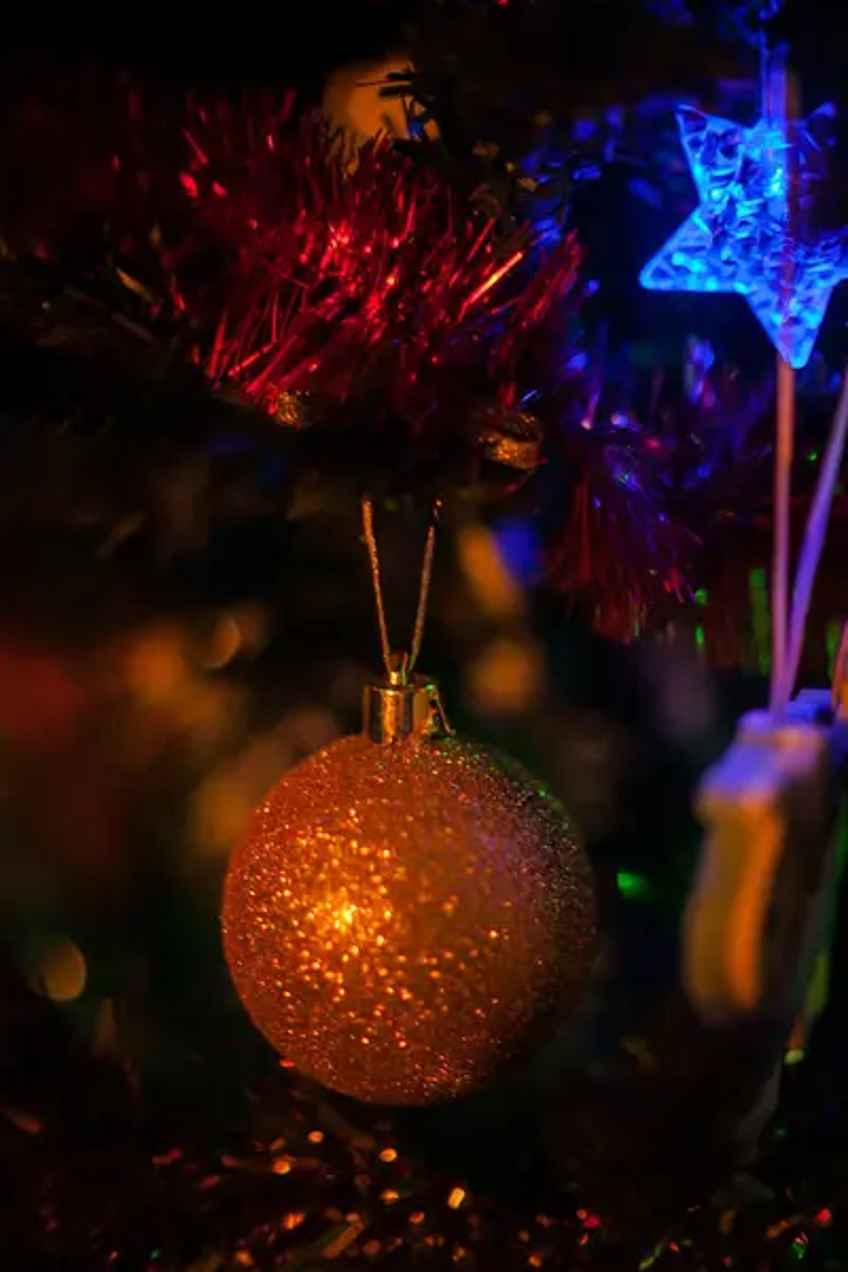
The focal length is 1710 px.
[request] Give the depth of the ornament hanging string relative to the camera.
[reply] Around 0.29 m.
[request] Measure the straight-line distance from the ornament metal cap @ (403, 707) to the gold glitter ornament ball @ (410, 919).
[reply] It's about 0.04 m.
[request] Estimate how far from the lens the gold glitter ornament ball is.
[reply] Estimated at 0.26 m.
